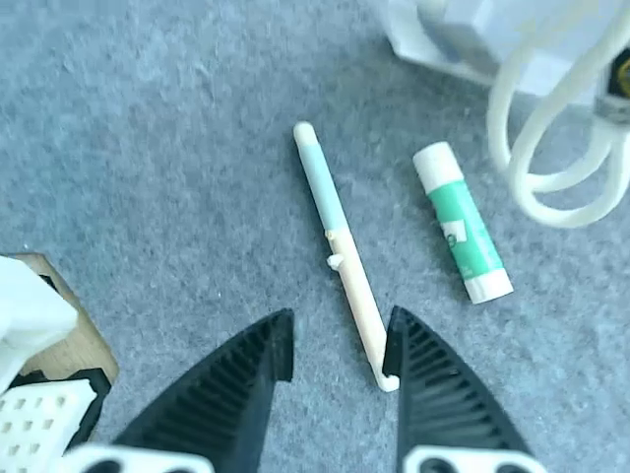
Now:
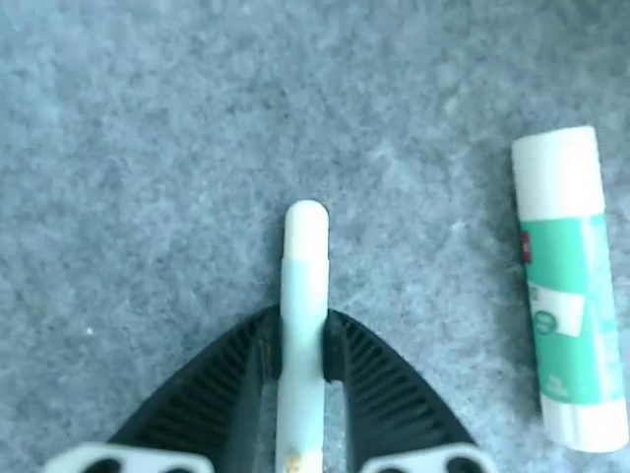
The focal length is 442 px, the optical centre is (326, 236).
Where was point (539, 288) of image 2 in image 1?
[443, 223]
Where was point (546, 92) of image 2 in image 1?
[426, 132]
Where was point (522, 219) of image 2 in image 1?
[427, 193]
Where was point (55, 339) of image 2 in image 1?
[203, 303]
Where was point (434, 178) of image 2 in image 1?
[379, 186]
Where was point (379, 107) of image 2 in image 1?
[341, 159]
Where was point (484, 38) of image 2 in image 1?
[387, 116]
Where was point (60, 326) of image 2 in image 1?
[205, 295]
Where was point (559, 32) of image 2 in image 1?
[425, 103]
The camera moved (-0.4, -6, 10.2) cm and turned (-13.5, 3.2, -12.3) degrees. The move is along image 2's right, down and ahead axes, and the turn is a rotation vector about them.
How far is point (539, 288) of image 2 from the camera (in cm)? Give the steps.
Same point in image 1: (443, 223)
Lens distortion: small
Corrected for the turn = (443, 223) rotated by (13.5, -3.2, 12.3) degrees = (431, 141)
Shift in y = 141 - 288 = -147 px
Pixels from centre = 141 - 236 = -95 px
Depth = (focal length * move down - pixels from centre * move ahead) / shift = (442 * (-6) - (-95) * 10.2) / (-147) = (-2652 - (-969)) / (-147) = -1683 / (-147) = 11.4 cm
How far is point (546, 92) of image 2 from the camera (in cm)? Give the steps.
Same point in image 1: (426, 132)
Lens distortion: small
Corrected for the turn = (426, 132) rotated by (13.5, -3.2, 12.3) degrees = (440, 40)
Shift in x = 440 - 546 = -106 px
Pixels from centre = 440 - 326 = 114 px
Depth = (focal length * move right - pixels from centre * move ahead) / shift = (442 * (-0.4) - 114 * 10.2) / (-106) = (-176.8 - 1162.8) / (-106) = -1339.6 / (-106) = 12.6 cm
